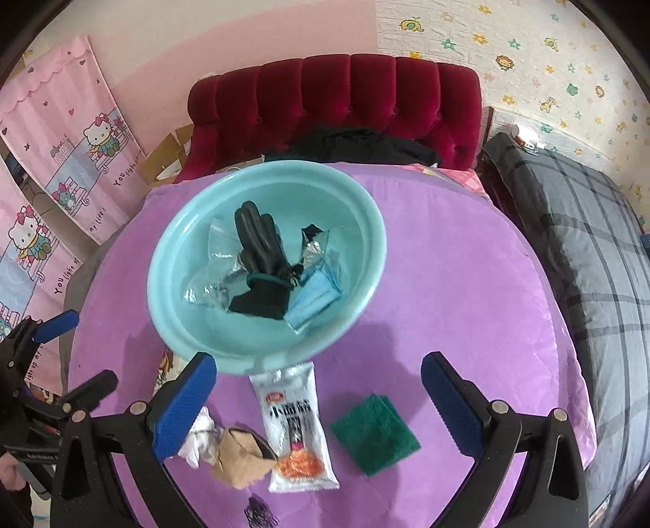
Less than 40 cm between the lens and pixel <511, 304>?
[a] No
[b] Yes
[b]
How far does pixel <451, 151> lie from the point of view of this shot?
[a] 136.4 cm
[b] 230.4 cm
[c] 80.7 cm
[c]
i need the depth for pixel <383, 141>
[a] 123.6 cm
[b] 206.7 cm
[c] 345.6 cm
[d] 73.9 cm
[d]
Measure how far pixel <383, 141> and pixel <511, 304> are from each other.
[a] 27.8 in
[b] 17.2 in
[a]
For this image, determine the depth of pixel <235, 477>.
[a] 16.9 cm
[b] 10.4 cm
[a]
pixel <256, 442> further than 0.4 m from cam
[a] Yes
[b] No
[b]
